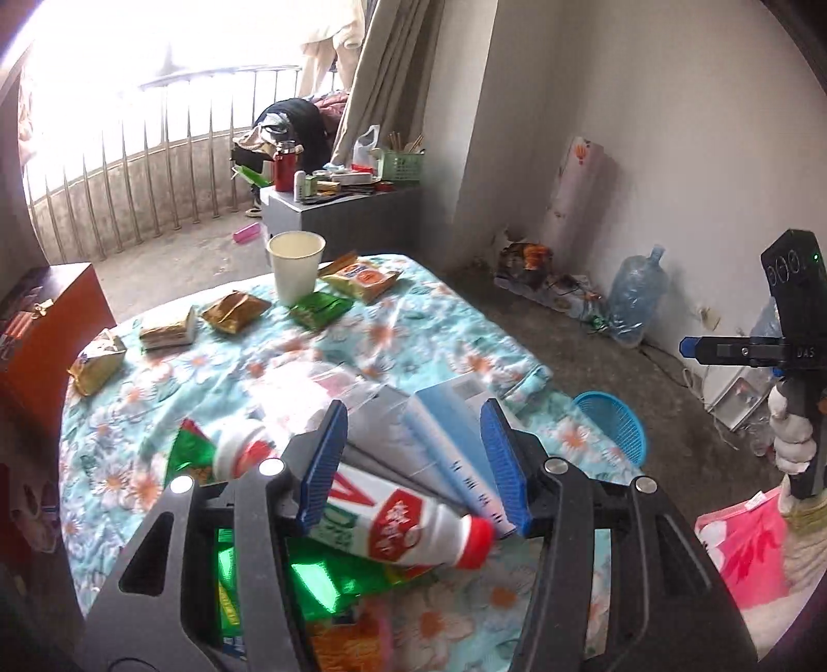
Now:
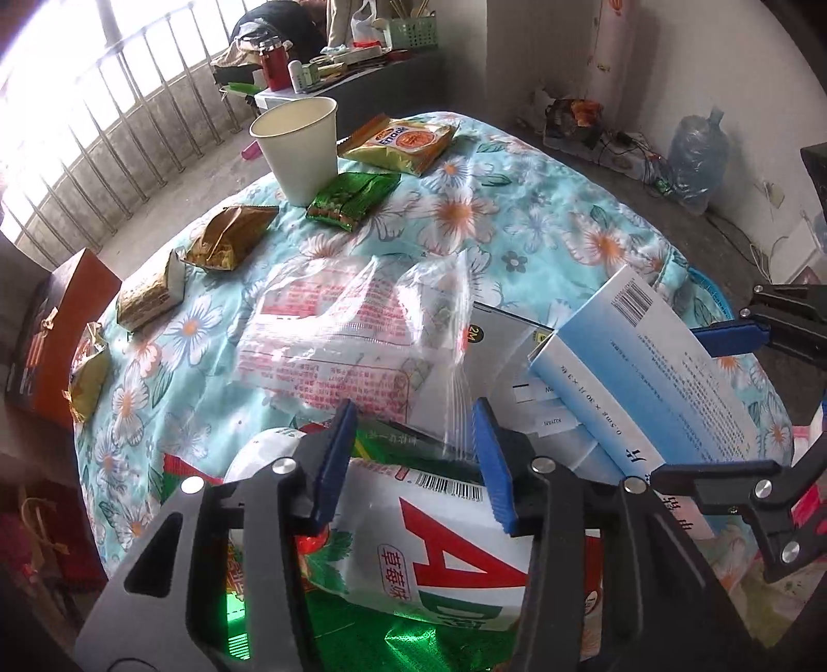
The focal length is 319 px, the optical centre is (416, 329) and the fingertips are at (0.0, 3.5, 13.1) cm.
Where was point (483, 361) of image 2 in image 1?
[374, 410]
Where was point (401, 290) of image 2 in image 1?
[337, 372]
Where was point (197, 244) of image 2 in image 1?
[213, 309]
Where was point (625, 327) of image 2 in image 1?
[458, 400]
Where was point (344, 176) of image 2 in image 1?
[318, 294]
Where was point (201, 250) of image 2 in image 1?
[215, 314]
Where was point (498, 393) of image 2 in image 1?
[377, 426]
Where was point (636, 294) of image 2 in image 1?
[472, 386]
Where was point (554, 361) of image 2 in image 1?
[413, 411]
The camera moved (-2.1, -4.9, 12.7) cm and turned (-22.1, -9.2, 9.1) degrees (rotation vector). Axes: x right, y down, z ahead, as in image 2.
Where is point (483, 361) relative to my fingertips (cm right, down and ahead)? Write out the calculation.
Match in image 1: (374, 410)
Lens distortion: small
Without the rotation = (374, 410) rotated by (22.1, 9.2, -9.1) degrees = (429, 287)
Disparity in y = 287 − 361 = -74 px
Pixels from centre = 287 − 329 = -42 px
Depth = (focal length × move down − pixels from centre × move ahead) ÷ disparity = (319 × (-4.9) − (-42) × 12.7) ÷ (-74) = (-1563.1 − (-533.4)) ÷ (-74) = -1029.7 ÷ (-74) = 13.9 cm
Right of the camera = (x − centre x) × depth ÷ focal length = (483 − 416) × 13.9 ÷ 319 = 2.9 cm
Down from the camera = (y − centre y) × depth ÷ focal length = (361 − 329) × 13.9 ÷ 319 = 1.4 cm
From the fingertips = (right, down, depth) − fingertips = (2.9, 1.4, 13.9) − (0.0, 3.5, 13.1) = (2.9, -2.1, 0.8) cm
If I closed now, would that point be between the fingertips? maybe
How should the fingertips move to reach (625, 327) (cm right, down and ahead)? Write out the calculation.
Match in image 1: (458, 400)
Lens distortion: too large to triangulate
Depth by eye ≈ 11.4 cm
Right of the camera ≈ 8.9 cm
Down from the camera ≈ -0.1 cm
From the fingertips = (right, down, depth) − fingertips = (8.9, -0.1, 11.4) − (0.0, 3.5, 13.1) = (8.9, -3.6, -1.7) cm
If I closed now, would that point be between the fingertips? no
